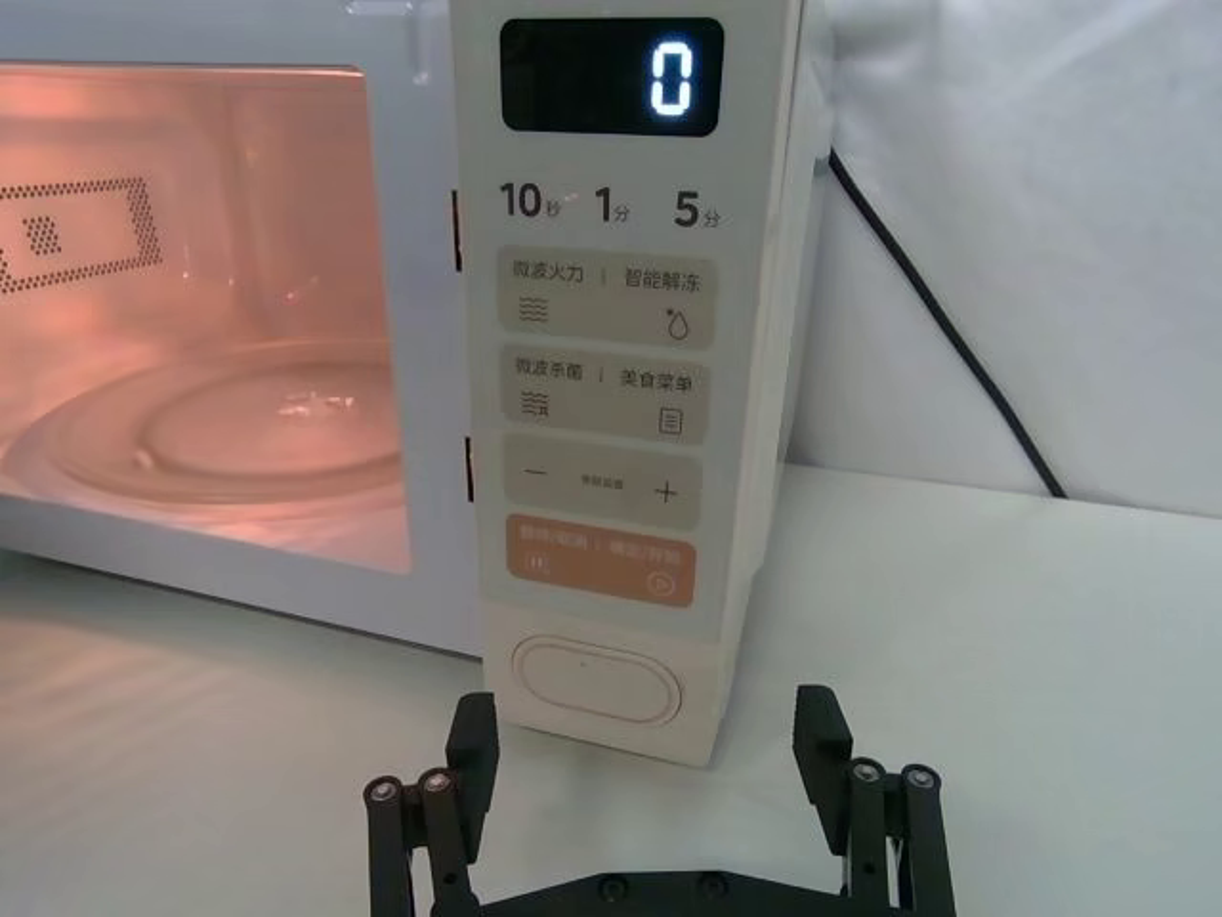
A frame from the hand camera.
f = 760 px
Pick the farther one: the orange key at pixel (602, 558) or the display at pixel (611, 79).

The orange key.

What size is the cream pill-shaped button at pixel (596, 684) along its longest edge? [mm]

57 mm.

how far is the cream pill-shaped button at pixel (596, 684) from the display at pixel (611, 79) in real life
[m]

0.177 m.

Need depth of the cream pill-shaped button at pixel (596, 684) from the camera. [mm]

247 mm.

